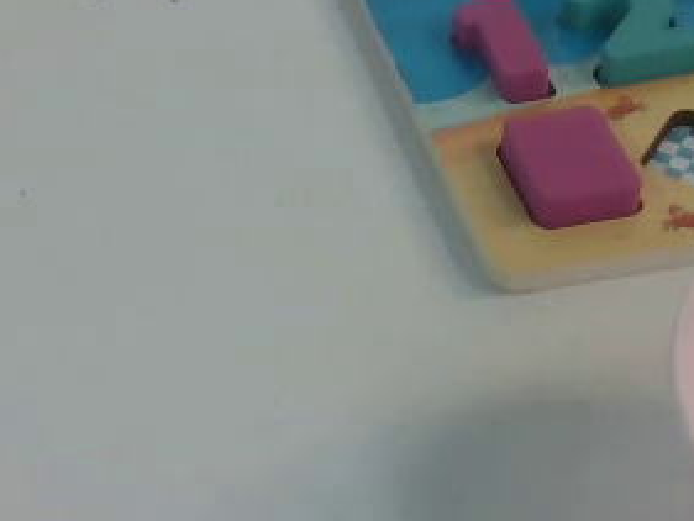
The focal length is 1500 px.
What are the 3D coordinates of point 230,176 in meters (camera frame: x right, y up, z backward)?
(-0.028, 0.021, -0.366)

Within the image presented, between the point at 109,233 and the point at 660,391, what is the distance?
13.0 centimetres

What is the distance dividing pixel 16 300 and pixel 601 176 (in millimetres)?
133

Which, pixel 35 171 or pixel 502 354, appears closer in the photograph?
pixel 502 354

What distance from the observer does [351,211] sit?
0.353 meters

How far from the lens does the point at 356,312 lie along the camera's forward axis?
1.067 feet

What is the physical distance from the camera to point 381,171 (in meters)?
0.364

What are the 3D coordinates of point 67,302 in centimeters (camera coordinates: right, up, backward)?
(-6.2, -0.9, -33.2)

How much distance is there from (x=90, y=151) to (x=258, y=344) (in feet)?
0.288

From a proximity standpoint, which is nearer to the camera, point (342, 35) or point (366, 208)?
point (366, 208)

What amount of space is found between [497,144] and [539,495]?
0.352 feet

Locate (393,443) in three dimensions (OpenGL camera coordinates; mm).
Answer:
(9, -36, -295)

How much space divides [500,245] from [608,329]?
3.2 cm

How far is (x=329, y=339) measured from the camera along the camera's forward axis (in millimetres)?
319

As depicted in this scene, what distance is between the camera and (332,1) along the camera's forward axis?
429 millimetres

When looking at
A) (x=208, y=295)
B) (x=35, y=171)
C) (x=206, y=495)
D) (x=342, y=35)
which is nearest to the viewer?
(x=206, y=495)

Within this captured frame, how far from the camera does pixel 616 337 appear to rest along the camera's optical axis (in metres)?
0.316

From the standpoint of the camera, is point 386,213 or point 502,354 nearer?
point 502,354

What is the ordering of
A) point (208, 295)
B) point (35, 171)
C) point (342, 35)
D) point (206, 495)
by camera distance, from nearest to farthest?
point (206, 495) → point (208, 295) → point (35, 171) → point (342, 35)

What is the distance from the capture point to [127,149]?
37.7 centimetres

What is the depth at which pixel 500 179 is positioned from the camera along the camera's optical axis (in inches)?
13.88

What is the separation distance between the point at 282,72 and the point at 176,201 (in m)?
0.059

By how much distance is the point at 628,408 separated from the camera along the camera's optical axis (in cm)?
30.0
